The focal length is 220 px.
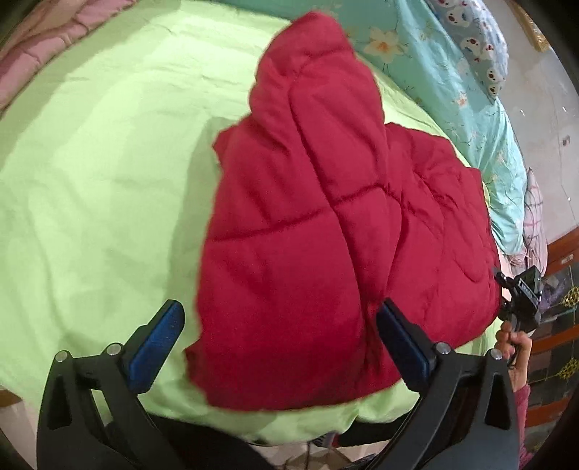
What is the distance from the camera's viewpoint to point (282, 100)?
117 millimetres

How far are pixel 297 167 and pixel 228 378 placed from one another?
0.378ft

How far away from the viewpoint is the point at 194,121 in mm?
209

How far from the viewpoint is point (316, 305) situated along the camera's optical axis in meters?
0.102

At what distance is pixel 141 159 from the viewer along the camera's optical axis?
172 millimetres

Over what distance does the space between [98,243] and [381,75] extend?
64.2 centimetres

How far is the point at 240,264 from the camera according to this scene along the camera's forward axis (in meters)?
0.104

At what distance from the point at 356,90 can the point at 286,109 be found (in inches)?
2.12

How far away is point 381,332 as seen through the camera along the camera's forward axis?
9.3 cm

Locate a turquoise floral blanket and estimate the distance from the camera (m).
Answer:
[445, 94], 0.401 m

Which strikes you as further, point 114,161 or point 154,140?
point 154,140

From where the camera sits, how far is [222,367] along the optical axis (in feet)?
0.318

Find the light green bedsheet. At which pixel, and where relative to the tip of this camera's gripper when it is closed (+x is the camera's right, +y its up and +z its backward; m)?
[101,163], offset (-0.167, 0.104, -0.022)

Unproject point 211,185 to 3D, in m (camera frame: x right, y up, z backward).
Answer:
(-0.062, 0.047, -0.197)

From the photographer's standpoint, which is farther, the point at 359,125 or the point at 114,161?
the point at 114,161

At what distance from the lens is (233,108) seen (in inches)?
9.32

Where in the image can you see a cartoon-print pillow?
(478,47)

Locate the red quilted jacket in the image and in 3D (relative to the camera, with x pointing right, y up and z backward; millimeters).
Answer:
[337,203], at (30, 17, -112)

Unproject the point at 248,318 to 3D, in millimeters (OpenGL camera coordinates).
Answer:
(-15, -39, -100)

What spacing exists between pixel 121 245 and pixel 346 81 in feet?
0.673

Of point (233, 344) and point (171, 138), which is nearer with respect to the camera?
point (233, 344)
